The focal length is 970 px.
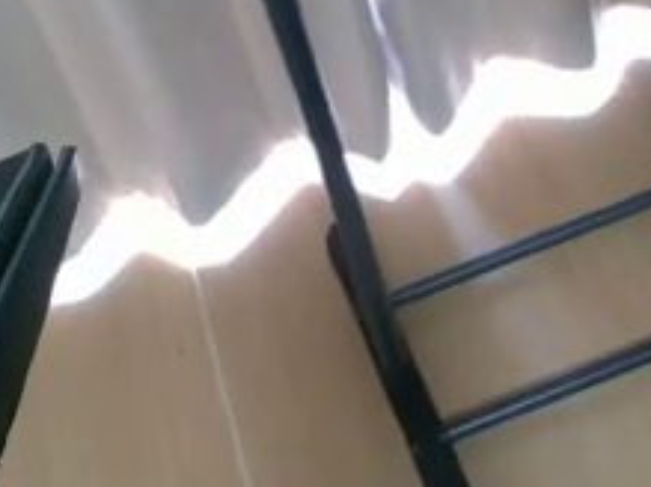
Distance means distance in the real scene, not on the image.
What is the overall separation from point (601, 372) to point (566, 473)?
3.95 inches

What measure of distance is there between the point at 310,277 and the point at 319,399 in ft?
0.459

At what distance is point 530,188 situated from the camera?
3.289ft

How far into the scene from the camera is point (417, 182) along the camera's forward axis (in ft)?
3.402

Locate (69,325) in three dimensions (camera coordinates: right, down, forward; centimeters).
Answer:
(-27.5, 8.7, 104.9)

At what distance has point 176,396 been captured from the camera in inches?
37.81

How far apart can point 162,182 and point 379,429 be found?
332 mm

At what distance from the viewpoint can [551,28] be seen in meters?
0.987

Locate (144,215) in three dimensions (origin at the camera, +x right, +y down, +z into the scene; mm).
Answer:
(-192, -31, 1028)

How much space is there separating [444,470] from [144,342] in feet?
1.173

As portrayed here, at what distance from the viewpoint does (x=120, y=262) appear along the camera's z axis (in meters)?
1.060

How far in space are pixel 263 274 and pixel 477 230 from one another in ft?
0.749

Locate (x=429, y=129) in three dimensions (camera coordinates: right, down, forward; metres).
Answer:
(0.108, -0.120, 0.998)

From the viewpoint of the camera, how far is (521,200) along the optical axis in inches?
39.19

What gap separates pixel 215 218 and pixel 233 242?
0.034 m

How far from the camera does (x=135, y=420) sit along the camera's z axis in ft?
3.139

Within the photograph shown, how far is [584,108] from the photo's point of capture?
1048 millimetres

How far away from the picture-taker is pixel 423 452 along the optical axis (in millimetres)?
830
